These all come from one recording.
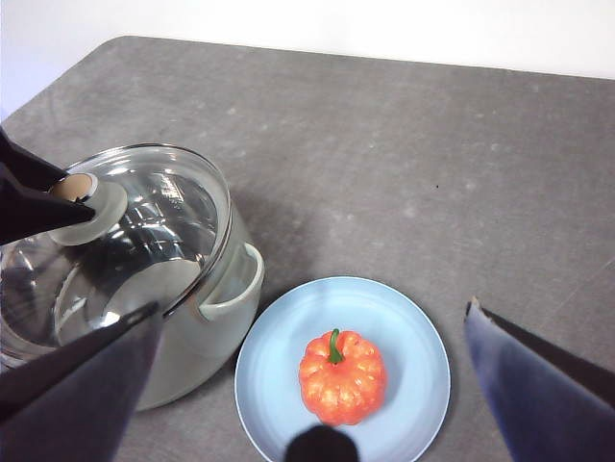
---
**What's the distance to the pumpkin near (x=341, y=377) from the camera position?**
0.365 m

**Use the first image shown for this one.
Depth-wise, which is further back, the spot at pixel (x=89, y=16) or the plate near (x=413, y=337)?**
the spot at pixel (x=89, y=16)

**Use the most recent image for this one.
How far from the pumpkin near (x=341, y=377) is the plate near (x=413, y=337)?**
0.102 m

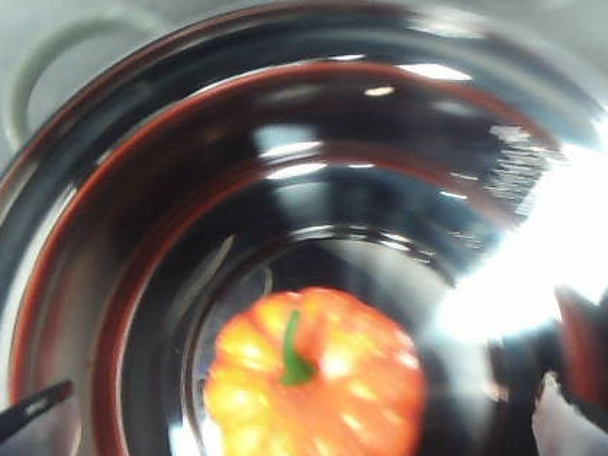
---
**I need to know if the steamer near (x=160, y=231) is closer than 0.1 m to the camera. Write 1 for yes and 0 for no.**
0

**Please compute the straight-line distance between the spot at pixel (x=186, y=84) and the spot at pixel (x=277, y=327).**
0.090 m

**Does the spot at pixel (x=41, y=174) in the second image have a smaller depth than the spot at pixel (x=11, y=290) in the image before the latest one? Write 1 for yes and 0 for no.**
1

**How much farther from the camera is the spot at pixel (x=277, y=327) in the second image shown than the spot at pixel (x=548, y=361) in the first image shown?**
0.141 m

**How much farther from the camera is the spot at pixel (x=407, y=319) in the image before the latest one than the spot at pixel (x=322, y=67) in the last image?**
0.217 m

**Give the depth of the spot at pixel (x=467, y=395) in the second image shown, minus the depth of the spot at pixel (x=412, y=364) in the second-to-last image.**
-0.153 m

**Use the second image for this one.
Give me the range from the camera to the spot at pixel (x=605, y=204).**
0.214 m

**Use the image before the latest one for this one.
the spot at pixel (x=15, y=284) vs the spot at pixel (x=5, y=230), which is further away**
the spot at pixel (x=15, y=284)

